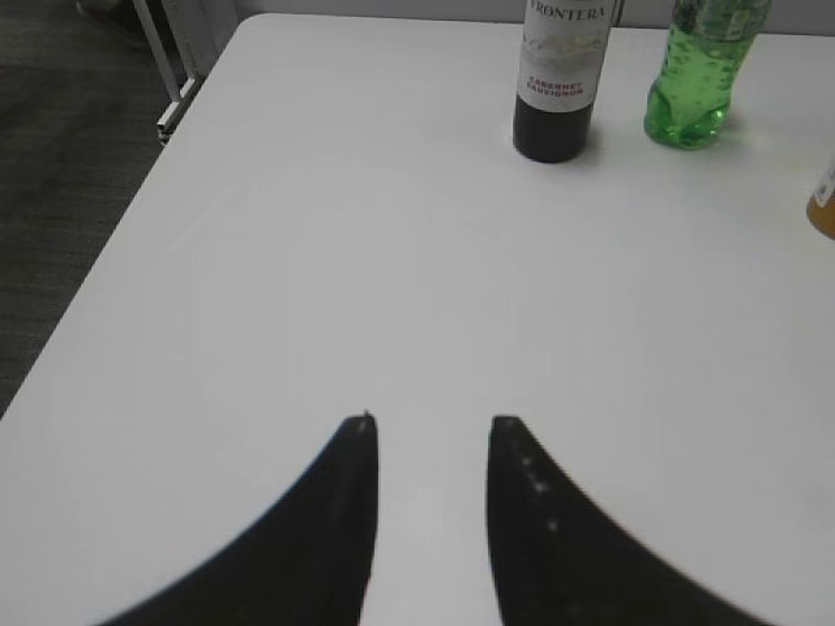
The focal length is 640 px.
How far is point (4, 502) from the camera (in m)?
0.359
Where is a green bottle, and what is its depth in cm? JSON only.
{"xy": [711, 31], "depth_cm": 45.5}
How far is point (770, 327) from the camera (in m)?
0.409
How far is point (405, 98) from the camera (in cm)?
59.6
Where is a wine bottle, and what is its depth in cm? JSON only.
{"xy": [566, 31], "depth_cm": 42.4}
